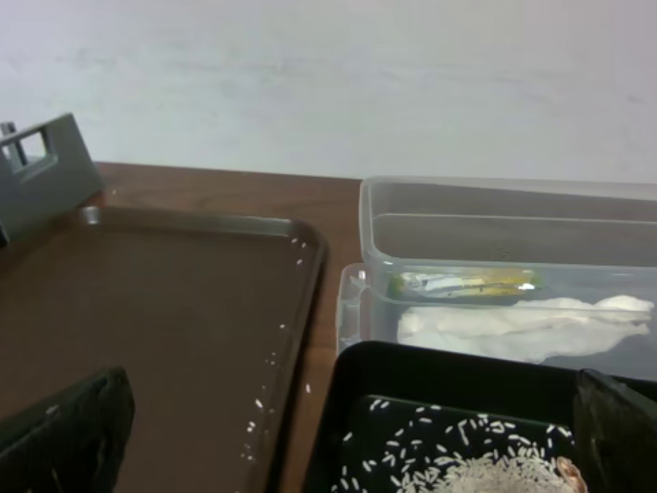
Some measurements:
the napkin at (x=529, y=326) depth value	0.33 m
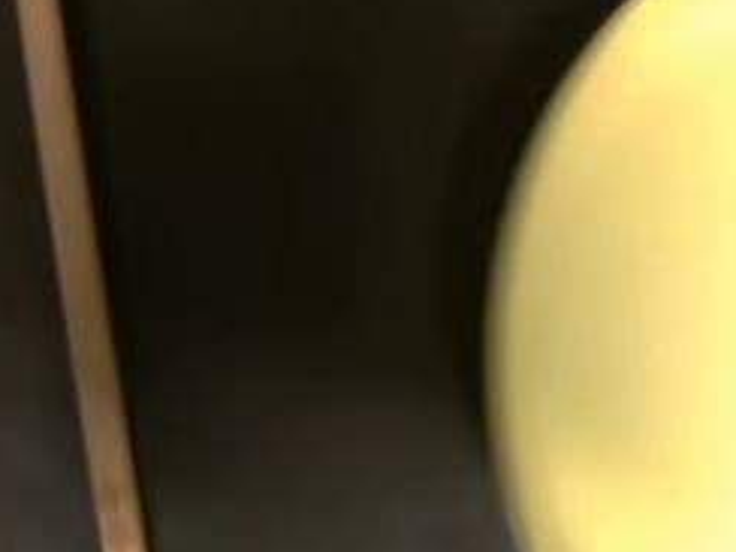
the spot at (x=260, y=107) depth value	0.20 m
